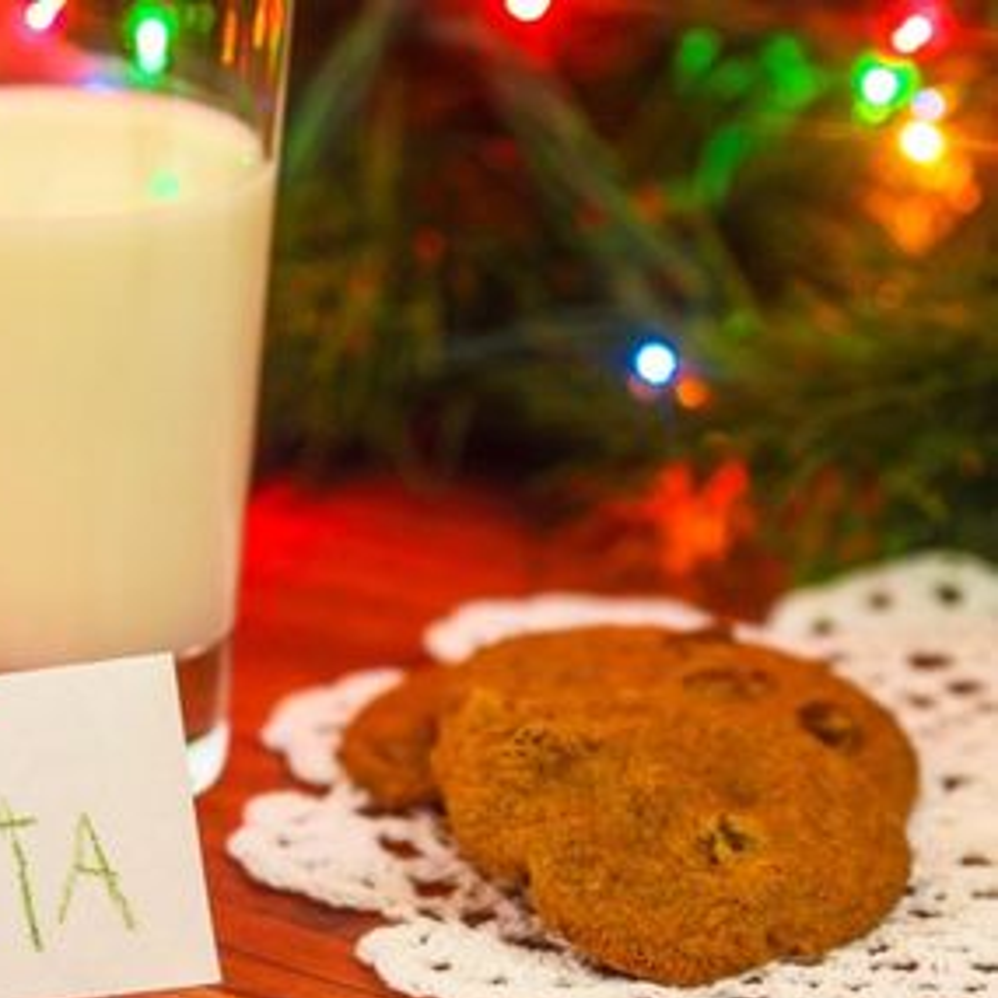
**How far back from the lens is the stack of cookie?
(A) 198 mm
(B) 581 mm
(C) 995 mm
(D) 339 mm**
B

